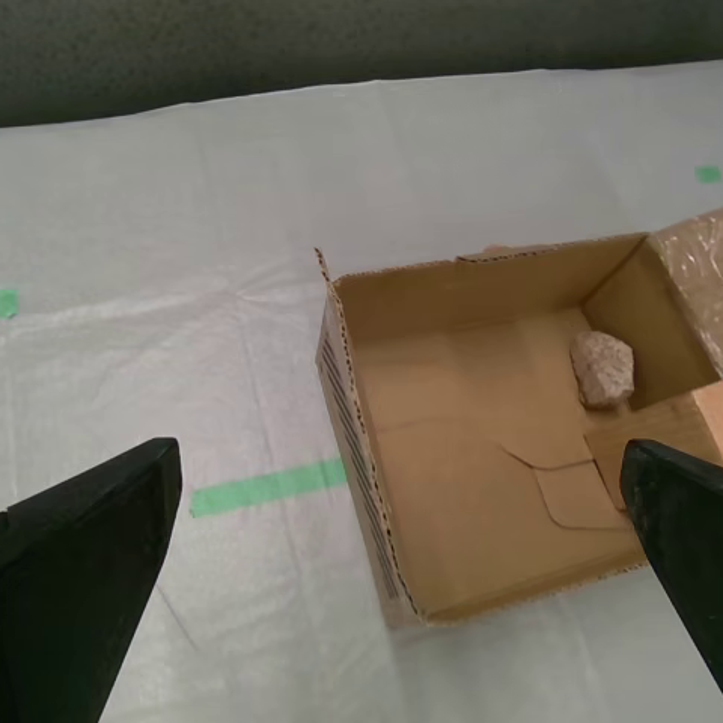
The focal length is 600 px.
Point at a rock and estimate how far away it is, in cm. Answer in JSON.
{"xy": [601, 360], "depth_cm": 44.4}
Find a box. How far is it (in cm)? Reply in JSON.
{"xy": [488, 512], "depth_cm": 41.9}
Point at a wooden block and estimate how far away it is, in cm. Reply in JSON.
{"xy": [716, 422], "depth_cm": 32.6}
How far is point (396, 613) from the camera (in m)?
0.346
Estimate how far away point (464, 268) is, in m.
0.388
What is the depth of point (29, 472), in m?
0.401
